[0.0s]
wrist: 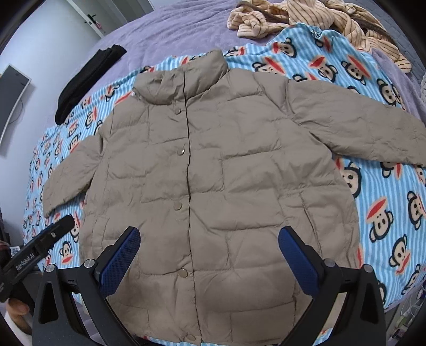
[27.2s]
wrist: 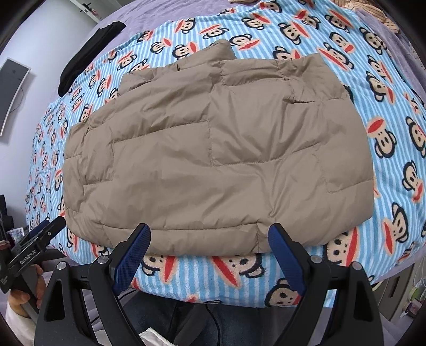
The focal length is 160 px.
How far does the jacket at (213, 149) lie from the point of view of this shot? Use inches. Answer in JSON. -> {"estimate_in": 7.1}
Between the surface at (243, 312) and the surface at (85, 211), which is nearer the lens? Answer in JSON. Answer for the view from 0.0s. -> {"estimate": "surface at (243, 312)"}
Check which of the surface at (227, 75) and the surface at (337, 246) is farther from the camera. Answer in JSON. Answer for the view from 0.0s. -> {"estimate": "surface at (227, 75)"}
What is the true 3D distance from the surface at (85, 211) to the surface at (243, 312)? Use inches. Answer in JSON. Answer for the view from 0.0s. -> {"estimate_in": 15.2}
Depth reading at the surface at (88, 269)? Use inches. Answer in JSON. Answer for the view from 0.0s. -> {"estimate_in": 2.4}
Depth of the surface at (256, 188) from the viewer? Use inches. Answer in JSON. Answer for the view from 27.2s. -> {"estimate_in": 6.4}
